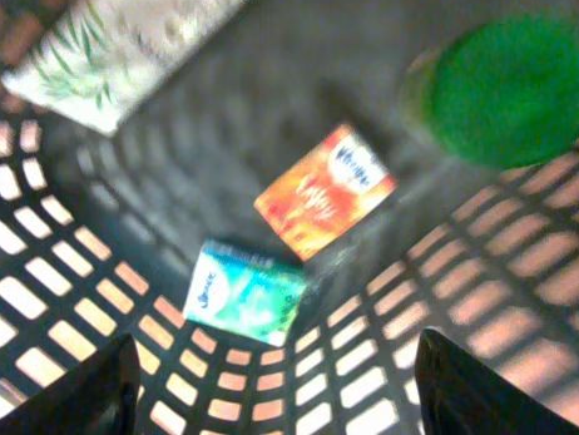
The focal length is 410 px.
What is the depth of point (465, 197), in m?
0.26
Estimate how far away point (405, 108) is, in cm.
25.3
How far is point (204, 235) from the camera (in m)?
0.29
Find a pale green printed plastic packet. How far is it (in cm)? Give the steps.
Pixel: (247, 288)
Edges: (192, 277), (296, 309)
Size in the image = sqrt((296 - 192)**2 + (309 - 277)**2) = 109 px
True size ~ 7.3 cm
Depth = focal length * true size / size in the image = 410 * 7.3 / 109 = 27.5 cm
